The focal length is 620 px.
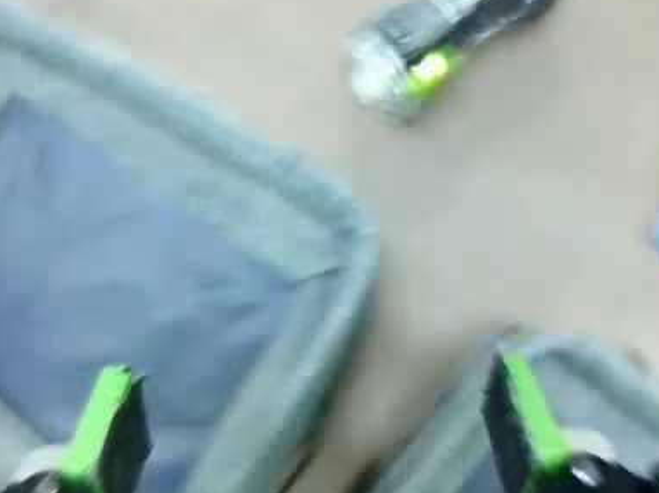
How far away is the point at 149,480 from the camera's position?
0.325 metres

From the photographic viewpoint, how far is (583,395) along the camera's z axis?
30.4 cm

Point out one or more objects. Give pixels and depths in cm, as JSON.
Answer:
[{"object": "black can", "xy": [452, 24], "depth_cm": 30.6}]

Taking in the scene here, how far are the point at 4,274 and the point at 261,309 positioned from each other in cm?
15.8

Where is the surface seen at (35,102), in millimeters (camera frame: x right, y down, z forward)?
(-180, -87, 347)

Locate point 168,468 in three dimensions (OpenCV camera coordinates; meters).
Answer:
(-0.088, 0.125, 0.326)

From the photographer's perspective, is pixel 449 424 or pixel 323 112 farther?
pixel 323 112

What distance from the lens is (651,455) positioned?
29.9 centimetres

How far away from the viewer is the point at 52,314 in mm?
335

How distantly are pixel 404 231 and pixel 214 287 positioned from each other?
10.7 centimetres

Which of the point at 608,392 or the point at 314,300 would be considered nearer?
the point at 608,392

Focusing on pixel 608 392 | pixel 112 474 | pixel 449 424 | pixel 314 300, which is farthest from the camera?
pixel 314 300

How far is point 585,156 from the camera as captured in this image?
340 mm

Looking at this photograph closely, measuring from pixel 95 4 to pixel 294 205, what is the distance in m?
0.196

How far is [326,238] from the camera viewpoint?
0.323 meters

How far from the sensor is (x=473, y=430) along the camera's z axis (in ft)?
0.793

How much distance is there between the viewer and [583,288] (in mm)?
331

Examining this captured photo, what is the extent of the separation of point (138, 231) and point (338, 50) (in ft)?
0.511
